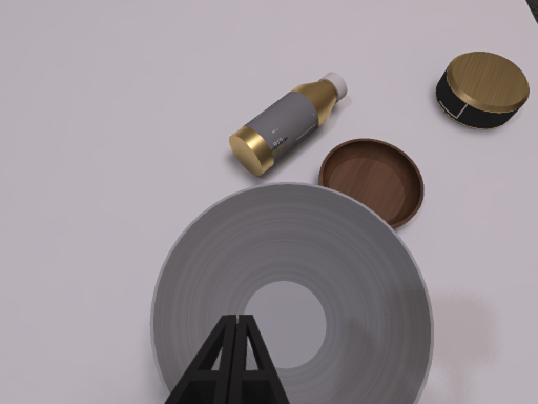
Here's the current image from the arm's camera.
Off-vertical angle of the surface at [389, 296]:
31°
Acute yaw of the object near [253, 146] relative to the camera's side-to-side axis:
44°
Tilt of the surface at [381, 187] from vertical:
90°
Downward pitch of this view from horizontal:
64°
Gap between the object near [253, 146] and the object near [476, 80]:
106 millimeters
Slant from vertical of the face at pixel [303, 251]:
33°
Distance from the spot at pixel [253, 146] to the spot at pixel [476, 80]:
247 millimeters
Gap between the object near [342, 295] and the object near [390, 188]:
44 millimeters
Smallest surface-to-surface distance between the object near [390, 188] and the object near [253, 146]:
27 millimeters
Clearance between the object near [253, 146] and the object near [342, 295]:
66 millimeters
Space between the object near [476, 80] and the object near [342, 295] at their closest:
203 millimeters
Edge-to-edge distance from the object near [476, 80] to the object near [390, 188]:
87 millimeters
